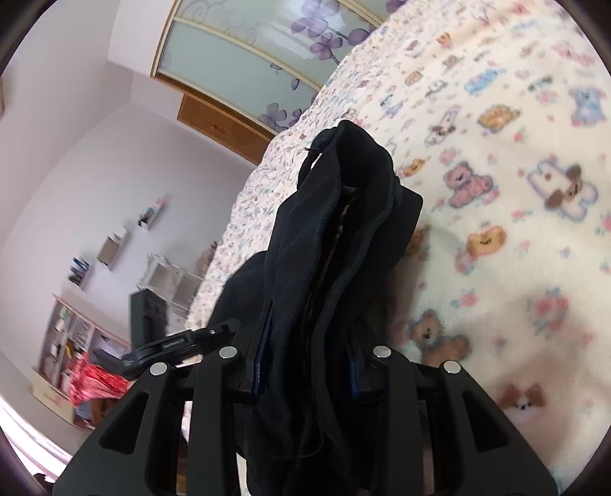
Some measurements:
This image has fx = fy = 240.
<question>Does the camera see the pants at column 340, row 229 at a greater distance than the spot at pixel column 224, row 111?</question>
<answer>no</answer>
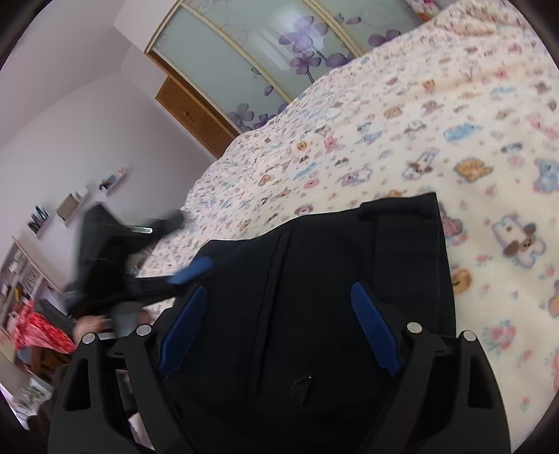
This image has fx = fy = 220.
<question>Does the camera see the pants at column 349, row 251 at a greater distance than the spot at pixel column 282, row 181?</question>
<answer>no</answer>
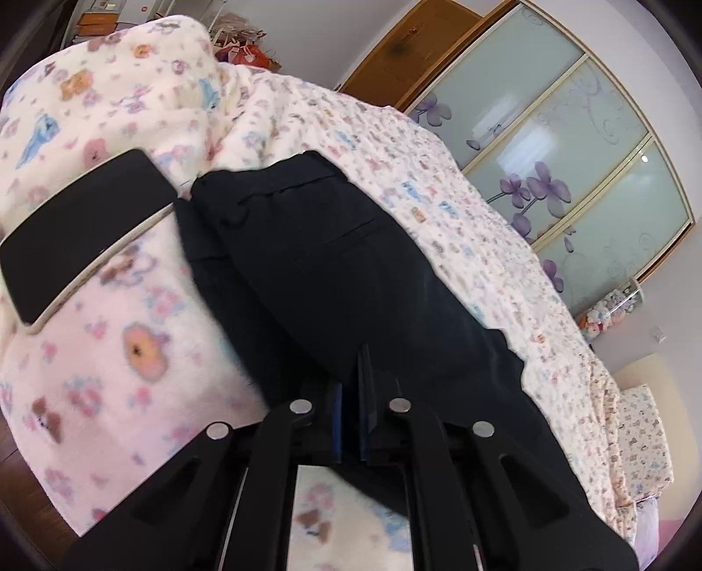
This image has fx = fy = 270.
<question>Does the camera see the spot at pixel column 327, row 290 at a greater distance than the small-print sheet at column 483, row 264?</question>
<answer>no</answer>
